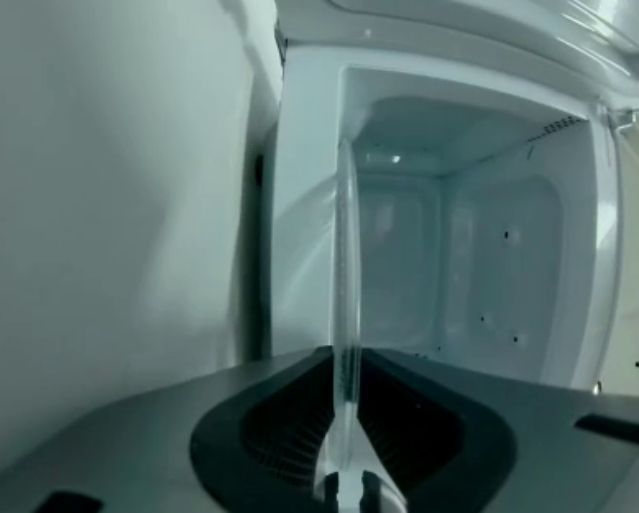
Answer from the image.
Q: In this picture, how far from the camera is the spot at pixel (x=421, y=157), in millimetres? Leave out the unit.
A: 293
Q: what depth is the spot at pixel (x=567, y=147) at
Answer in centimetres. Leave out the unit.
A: 11.4
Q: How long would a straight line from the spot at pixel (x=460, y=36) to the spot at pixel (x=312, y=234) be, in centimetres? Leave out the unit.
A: 11.1
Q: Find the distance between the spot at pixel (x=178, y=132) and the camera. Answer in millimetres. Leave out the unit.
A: 67
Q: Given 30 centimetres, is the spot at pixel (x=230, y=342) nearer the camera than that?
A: yes
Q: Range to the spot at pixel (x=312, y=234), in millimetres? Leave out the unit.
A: 107
